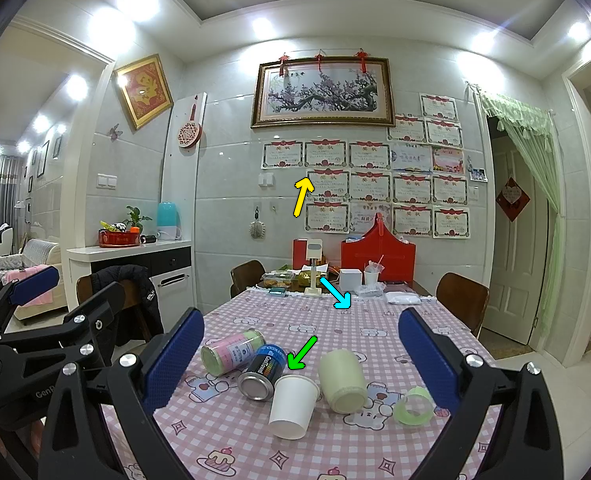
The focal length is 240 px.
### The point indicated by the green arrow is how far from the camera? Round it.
0.5 m

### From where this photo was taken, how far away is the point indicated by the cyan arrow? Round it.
0.9 m

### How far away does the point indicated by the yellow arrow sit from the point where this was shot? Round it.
1.5 m

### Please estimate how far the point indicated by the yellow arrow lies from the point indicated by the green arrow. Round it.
1.2 m

